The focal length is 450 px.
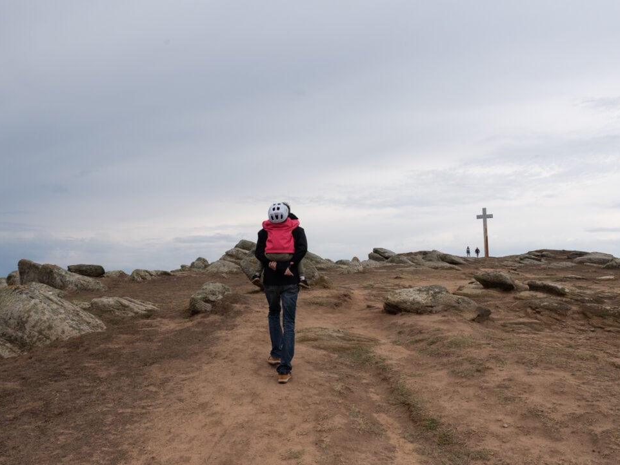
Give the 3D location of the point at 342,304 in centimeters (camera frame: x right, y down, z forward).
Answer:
(118, 260, 1622)

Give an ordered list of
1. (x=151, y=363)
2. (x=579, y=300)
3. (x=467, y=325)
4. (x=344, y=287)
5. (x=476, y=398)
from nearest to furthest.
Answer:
1. (x=476, y=398)
2. (x=151, y=363)
3. (x=467, y=325)
4. (x=579, y=300)
5. (x=344, y=287)

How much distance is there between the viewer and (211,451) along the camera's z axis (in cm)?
561

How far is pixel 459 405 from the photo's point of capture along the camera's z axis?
675cm

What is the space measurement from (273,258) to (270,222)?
2.22 ft

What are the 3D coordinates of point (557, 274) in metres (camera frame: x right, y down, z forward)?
(16.17, 2.75, 29.38)

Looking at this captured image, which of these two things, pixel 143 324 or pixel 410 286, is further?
pixel 410 286

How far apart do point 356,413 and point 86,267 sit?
2552 centimetres

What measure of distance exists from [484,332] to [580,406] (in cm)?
481

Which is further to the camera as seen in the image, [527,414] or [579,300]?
[579,300]

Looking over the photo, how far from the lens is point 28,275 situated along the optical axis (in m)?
24.1

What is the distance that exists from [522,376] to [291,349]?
3.90m

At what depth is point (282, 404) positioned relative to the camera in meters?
6.86

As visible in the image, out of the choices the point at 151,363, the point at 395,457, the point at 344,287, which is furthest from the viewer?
the point at 344,287

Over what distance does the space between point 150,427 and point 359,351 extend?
5073 millimetres

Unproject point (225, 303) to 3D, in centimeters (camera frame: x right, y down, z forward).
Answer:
(-279, 235, 1500)

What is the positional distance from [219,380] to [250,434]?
7.56ft

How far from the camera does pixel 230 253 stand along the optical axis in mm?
34701

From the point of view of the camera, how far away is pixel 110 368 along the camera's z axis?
9276mm

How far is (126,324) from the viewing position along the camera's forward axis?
1329cm

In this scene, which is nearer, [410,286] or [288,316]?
[288,316]

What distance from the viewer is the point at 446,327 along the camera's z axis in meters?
11.3

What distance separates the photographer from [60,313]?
39.0ft
